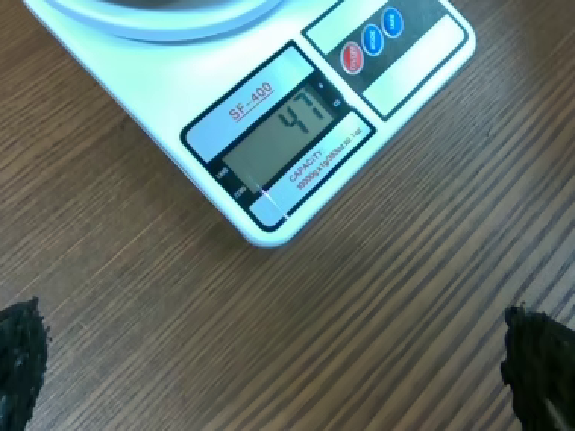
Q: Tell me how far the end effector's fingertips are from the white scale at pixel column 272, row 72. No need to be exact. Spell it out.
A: Fourteen centimetres.
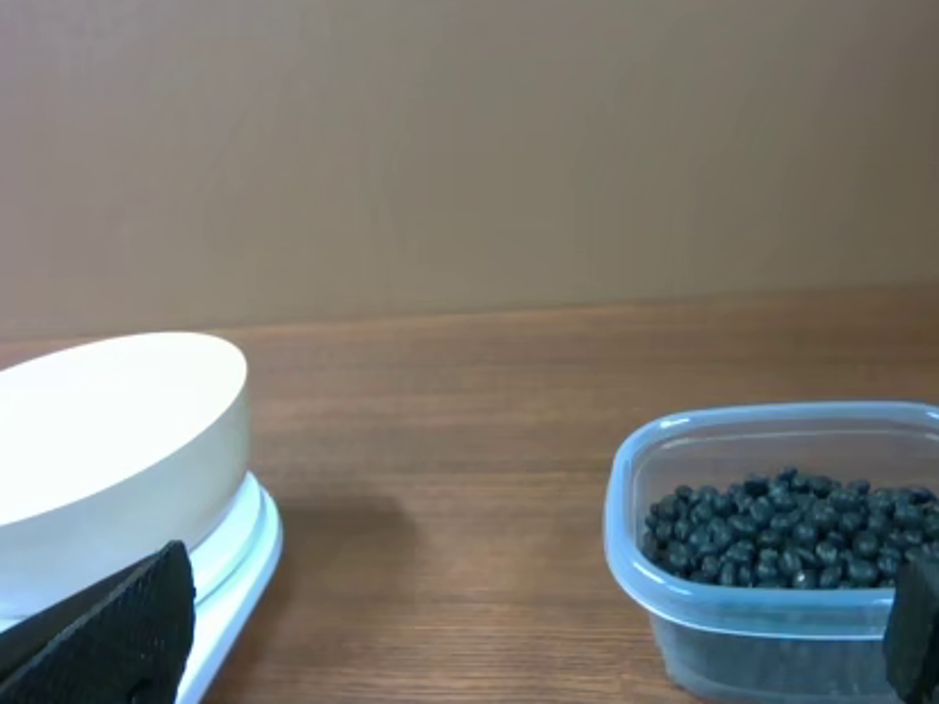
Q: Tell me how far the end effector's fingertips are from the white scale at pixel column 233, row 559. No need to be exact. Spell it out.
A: Thirty centimetres.
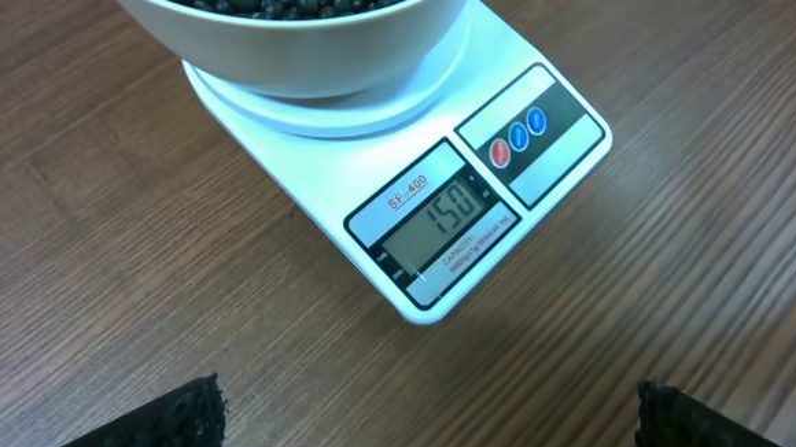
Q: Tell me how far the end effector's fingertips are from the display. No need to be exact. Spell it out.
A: Thirteen centimetres.
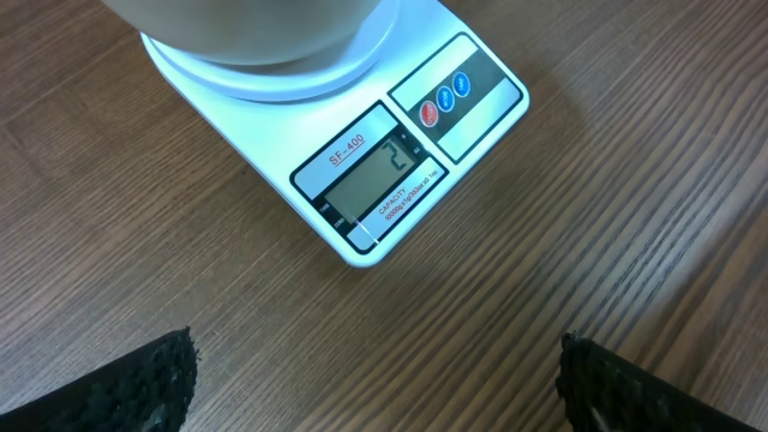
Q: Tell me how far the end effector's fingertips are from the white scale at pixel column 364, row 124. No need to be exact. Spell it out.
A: Fourteen centimetres.
